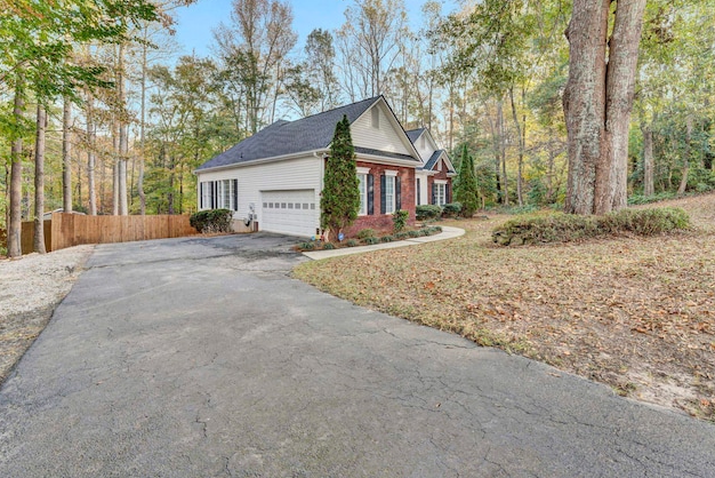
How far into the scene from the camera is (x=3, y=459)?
6.24 feet

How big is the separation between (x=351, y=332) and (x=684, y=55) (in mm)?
17109

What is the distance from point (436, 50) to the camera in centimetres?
1202

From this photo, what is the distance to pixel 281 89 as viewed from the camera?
2676 centimetres

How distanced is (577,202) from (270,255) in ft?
27.3

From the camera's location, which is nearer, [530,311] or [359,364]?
[359,364]

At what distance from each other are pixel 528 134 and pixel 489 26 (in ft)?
63.6

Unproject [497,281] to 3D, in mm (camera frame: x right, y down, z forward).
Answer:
(2261, 691, 5446)

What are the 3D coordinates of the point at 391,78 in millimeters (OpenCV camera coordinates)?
(2785, -13303, 27725)

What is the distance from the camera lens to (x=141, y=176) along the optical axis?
22.0 m

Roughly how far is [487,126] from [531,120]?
20.3ft

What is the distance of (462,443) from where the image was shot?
78.4 inches

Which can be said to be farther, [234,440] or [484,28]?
[484,28]

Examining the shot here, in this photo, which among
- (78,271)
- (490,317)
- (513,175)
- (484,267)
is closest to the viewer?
(490,317)

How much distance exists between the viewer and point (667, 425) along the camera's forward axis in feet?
6.93

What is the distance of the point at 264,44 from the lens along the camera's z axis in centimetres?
2496

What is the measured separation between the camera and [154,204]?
27421 millimetres

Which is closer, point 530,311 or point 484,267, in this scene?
point 530,311

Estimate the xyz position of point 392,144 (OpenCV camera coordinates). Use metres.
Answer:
(1.54, -4.18, 14.85)

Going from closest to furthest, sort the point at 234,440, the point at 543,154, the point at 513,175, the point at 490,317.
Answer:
1. the point at 234,440
2. the point at 490,317
3. the point at 543,154
4. the point at 513,175

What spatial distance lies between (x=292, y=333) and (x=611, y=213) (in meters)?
8.28

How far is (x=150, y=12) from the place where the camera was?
7316 mm

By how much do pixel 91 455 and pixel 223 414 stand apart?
28.3 inches
